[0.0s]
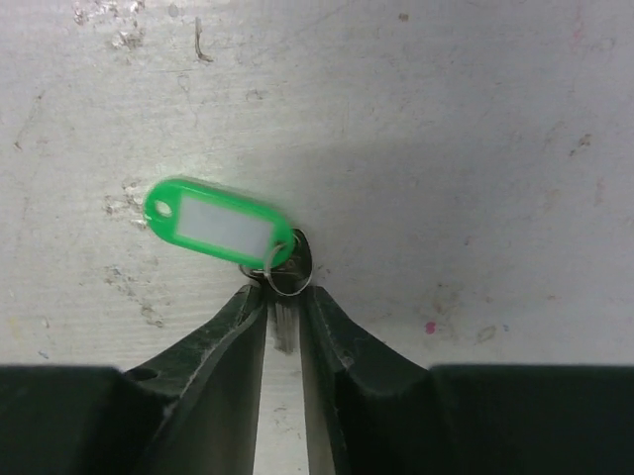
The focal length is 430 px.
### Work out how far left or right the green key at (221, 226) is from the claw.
1.9 centimeters left

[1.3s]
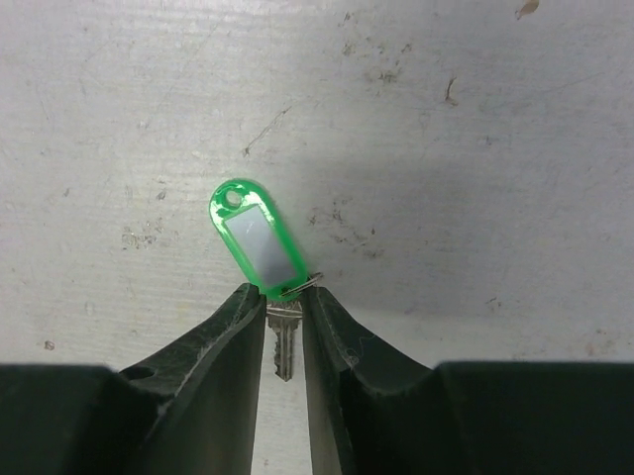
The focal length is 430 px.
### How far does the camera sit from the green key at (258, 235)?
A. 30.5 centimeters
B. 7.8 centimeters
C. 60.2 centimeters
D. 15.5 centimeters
D.

